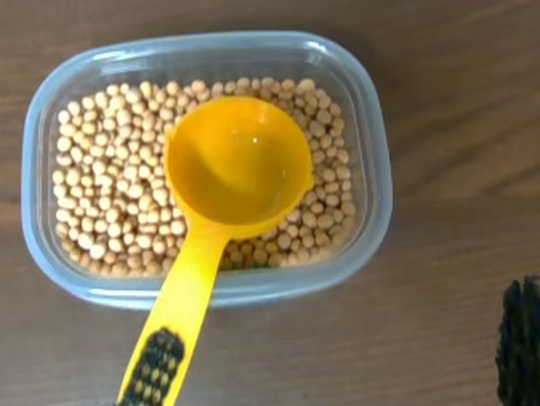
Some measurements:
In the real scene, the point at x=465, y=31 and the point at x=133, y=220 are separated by 0.232 meters, point to point.
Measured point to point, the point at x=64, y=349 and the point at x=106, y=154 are 0.112 meters apart.
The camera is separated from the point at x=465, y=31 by 0.324 meters.
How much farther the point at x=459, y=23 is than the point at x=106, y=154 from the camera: 0.085 meters.
